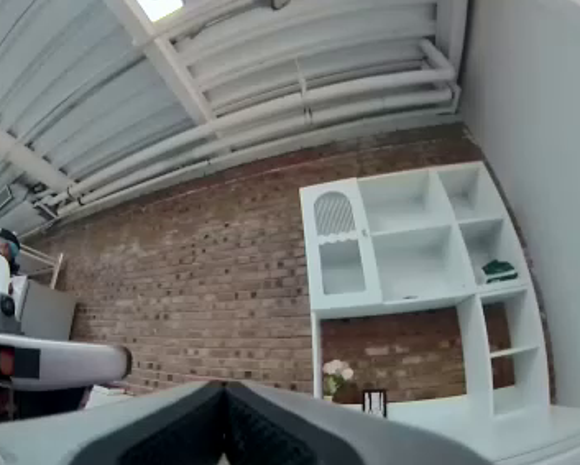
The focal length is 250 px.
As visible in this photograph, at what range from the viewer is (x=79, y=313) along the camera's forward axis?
1711 millimetres

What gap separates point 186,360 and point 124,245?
1.185 metres

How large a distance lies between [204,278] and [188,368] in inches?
22.98

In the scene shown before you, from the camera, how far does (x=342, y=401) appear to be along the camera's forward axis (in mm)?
1051

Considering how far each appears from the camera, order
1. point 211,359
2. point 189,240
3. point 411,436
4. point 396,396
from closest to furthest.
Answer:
point 411,436 < point 396,396 < point 211,359 < point 189,240

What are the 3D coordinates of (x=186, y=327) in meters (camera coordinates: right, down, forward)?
(-0.636, 0.606, 1.397)

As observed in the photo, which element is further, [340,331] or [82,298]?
[82,298]

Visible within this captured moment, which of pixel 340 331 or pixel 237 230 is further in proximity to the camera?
pixel 237 230

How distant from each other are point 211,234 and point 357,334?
108.1 cm

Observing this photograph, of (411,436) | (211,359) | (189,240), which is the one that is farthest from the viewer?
(189,240)

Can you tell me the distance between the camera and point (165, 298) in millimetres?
1517

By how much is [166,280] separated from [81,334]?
3.796 feet

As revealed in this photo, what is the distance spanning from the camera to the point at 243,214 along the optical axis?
1590 millimetres

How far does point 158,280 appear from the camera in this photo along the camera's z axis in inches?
62.65

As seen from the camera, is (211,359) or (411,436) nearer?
(411,436)

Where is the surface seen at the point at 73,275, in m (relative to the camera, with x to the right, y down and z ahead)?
(-2.224, 0.419, 1.923)

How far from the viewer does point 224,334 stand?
1.324 m

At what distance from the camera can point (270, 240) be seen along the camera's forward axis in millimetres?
1470

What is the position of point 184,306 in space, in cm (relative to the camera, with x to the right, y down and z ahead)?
(-66.7, 48.0, 145.5)

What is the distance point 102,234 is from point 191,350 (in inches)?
62.07

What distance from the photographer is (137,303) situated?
5.142 feet

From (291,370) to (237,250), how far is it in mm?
763

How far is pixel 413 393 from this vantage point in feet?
3.265
